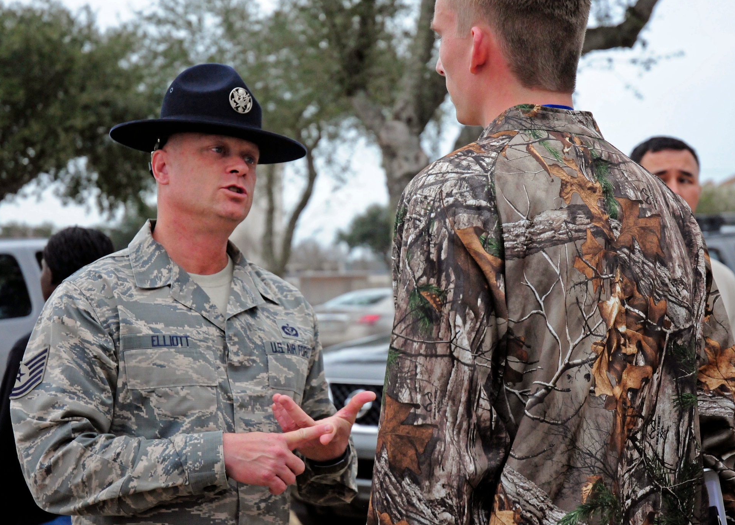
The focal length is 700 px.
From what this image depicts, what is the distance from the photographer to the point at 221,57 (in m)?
14.7

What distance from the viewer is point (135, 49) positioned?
1707cm

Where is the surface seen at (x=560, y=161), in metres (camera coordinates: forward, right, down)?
(1.40, 0.39, -0.20)

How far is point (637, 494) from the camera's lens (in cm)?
137

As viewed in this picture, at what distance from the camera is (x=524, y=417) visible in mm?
1275

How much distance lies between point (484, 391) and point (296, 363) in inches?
51.0

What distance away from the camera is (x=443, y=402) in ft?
4.10

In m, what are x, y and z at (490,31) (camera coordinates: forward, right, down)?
(1.44, 0.26, -0.48)

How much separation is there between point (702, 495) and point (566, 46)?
1.03 meters

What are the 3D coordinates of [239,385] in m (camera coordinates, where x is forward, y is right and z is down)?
(2.27, -0.42, 0.40)

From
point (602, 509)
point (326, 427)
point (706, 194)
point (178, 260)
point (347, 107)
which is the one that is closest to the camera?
point (602, 509)

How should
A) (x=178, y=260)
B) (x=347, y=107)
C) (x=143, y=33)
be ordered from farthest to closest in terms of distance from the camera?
1. (x=143, y=33)
2. (x=347, y=107)
3. (x=178, y=260)

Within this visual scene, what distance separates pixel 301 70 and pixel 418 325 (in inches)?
353

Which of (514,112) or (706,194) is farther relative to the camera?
(706,194)

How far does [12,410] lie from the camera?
1957 millimetres

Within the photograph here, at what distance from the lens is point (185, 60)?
15.7 m

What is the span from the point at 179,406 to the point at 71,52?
1633cm

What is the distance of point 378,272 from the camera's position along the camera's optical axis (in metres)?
53.9

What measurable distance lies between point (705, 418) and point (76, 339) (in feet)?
5.59

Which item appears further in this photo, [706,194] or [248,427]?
[706,194]

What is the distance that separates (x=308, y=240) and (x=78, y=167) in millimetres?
37242

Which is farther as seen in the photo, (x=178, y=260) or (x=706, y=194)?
(x=706, y=194)

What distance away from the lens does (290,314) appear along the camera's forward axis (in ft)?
8.56
